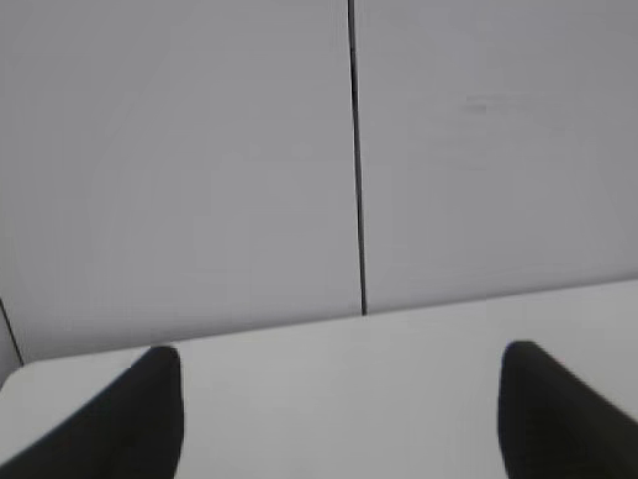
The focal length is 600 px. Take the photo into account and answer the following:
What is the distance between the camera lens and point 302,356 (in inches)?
22.31

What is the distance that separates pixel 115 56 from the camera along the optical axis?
1.543ft

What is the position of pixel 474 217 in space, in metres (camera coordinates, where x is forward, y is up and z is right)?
(0.577, 0.021, 0.149)

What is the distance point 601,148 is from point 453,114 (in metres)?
0.152

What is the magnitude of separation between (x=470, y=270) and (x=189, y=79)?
32.6cm

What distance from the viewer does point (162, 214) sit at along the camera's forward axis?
0.539 m

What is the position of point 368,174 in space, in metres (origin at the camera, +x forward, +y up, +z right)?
(0.541, 0.058, 0.044)

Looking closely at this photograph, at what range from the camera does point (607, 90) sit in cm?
53.3

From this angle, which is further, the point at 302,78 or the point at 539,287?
the point at 539,287

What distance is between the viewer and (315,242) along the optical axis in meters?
0.569

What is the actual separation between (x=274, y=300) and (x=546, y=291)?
283mm

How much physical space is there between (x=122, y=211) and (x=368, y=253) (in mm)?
227

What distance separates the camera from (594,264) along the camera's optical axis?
624mm

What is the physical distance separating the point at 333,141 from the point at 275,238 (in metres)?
0.107

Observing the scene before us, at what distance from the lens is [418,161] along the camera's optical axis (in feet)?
1.777

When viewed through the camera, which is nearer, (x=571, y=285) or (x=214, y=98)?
(x=214, y=98)

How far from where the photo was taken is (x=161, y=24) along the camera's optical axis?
0.462 metres

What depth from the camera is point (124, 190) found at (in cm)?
52.5

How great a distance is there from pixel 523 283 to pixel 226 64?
14.48 inches

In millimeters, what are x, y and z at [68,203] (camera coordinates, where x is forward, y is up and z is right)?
(525, 31, -214)
